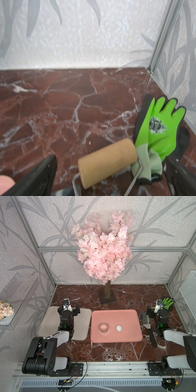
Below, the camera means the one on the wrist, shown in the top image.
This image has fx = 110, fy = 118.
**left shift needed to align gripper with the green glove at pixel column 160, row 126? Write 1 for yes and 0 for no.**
0

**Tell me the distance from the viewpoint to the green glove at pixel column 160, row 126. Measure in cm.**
25.6 centimeters

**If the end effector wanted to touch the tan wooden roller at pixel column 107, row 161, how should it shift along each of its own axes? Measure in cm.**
left by 0.4 centimeters, down by 7.8 centimeters and forward by 5.4 centimeters

